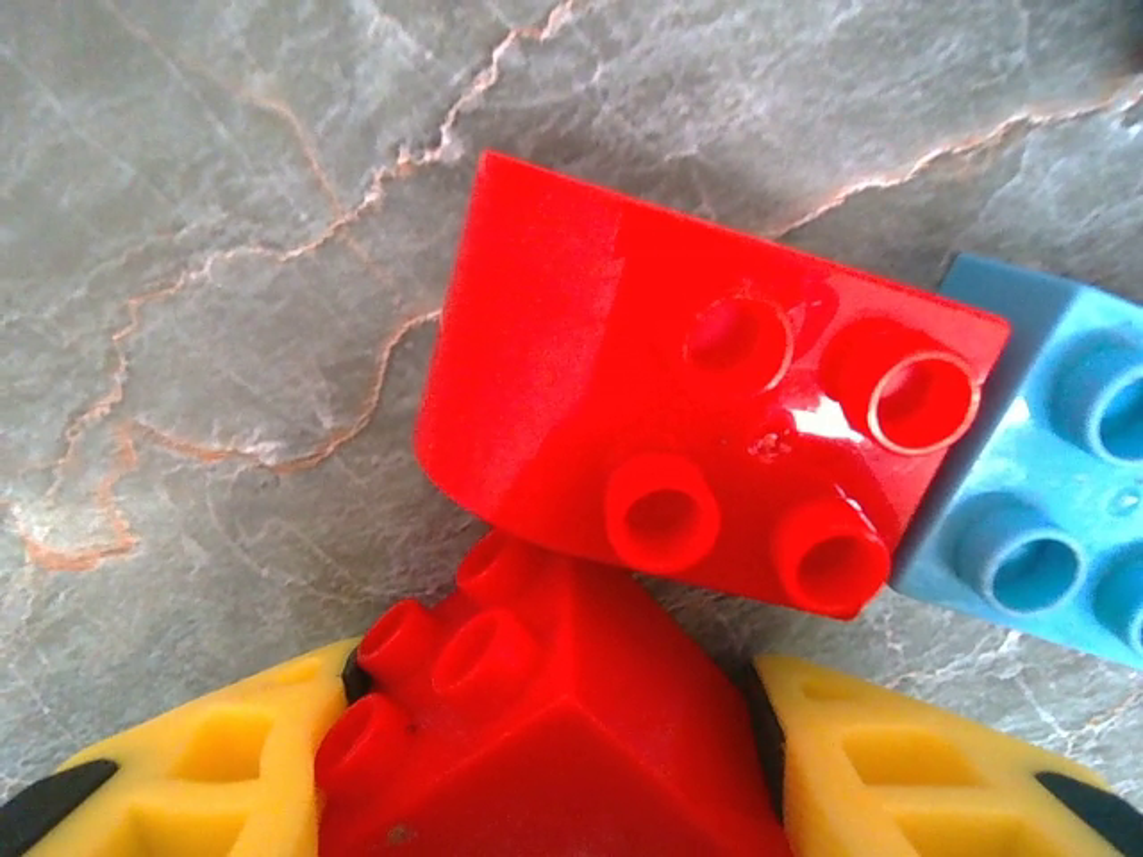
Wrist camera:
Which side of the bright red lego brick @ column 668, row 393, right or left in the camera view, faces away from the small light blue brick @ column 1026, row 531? Left.
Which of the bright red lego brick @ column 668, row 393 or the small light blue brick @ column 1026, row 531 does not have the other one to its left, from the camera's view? The bright red lego brick.
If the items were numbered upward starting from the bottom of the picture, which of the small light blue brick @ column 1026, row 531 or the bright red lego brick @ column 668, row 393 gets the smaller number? The small light blue brick.
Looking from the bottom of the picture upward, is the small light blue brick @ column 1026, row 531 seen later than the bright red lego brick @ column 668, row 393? No.
